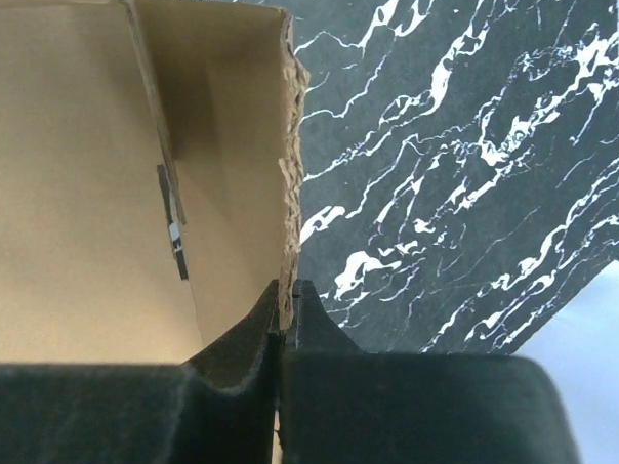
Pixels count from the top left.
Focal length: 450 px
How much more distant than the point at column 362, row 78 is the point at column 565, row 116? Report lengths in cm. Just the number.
9.7
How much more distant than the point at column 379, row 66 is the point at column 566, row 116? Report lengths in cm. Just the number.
9.6
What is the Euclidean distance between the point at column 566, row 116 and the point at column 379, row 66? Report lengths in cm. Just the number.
19.6
